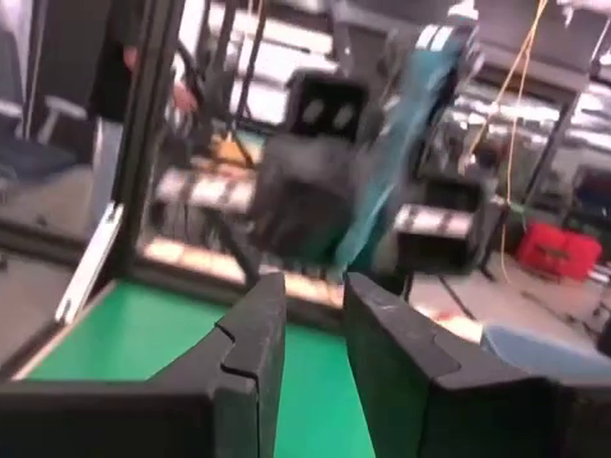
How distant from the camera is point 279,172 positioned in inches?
7.64

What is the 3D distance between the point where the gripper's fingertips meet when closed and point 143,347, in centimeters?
39.3

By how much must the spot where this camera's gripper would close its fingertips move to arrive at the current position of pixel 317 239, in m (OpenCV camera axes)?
(0.000, -0.013, 0.065)

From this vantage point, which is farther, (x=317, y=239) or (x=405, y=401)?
(x=317, y=239)

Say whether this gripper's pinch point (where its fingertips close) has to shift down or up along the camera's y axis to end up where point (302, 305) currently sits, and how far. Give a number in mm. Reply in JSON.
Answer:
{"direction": "down", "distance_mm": 95}

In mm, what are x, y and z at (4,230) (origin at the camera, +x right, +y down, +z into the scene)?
(-438, 3, 575)

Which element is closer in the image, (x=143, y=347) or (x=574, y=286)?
(x=143, y=347)

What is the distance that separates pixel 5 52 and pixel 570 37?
4608mm

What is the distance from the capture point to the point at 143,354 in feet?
1.41

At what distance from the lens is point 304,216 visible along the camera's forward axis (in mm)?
179

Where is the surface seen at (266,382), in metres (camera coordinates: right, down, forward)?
(-0.006, 0.025, 0.067)

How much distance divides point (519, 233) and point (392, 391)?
5.26m

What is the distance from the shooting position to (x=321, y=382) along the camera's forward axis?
0.48 meters

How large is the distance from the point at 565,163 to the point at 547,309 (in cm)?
160.2

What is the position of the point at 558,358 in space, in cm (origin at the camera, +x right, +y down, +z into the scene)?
(34.1, 17.5, 57.5)

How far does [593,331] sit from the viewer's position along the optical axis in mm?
3540

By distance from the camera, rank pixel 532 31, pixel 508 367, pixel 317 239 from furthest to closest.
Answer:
pixel 532 31, pixel 317 239, pixel 508 367

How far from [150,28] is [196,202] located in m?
0.36

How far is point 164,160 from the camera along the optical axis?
1.715ft

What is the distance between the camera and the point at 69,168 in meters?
2.45

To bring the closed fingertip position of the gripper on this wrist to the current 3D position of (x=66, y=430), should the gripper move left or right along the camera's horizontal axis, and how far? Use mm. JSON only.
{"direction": "left", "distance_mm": 25}

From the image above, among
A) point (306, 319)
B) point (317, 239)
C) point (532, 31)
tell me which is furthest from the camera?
point (532, 31)

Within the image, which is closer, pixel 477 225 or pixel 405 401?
pixel 405 401

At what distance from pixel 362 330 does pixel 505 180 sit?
16.046 ft

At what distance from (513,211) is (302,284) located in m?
4.47

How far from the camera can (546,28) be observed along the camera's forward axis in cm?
396.9

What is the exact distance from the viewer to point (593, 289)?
487.3 centimetres
